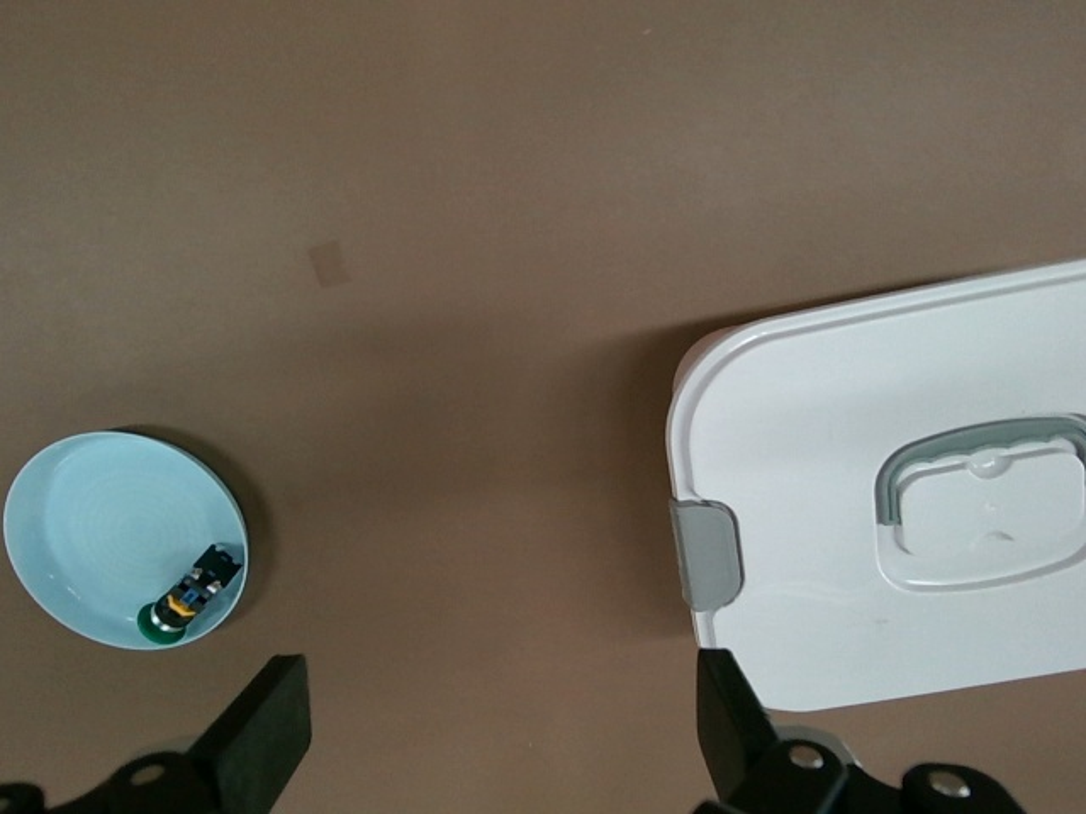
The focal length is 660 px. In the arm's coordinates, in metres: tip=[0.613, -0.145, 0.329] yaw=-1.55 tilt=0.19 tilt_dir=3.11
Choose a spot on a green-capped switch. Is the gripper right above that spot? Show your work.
Green-capped switch: at (184, 601)
Where the gripper would land: (537, 372)
Gap right in the image ≈ -0.271 m
Gap up in the image ≈ -0.162 m
Image right, in the arm's axes = (cos(yaw), sin(yaw)) = (cos(-1.55), sin(-1.55)) = (0.021, -1.000)
Image up, in the arm's axes = (-sin(yaw), cos(yaw)) = (1.000, 0.021)
Move = gap right × image right + gap up × image up = -0.271 × (0.021, -1.000) + (-0.162) × (1.000, 0.021) = (-0.168, 0.268) m
Goal = tip + move = (0.613, -0.145) + (-0.168, 0.268) = (0.445, 0.123) m
Distance to move = √((-0.168)² + 0.268²) = 0.316 m
Lined up (within 0.02 m)? 0.316 ≥ 0.02, so no
